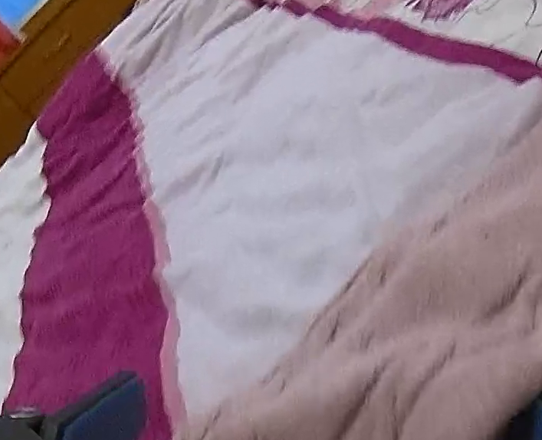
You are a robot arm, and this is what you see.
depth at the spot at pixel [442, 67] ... 26.4 centimetres
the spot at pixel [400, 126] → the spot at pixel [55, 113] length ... 86.3 centimetres
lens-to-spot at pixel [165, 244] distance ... 37.2 centimetres
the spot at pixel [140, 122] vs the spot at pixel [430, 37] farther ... the spot at pixel [140, 122]
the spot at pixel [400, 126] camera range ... 25.6 centimetres
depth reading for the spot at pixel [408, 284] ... 18.2 centimetres
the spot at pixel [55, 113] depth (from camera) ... 97.8 centimetres
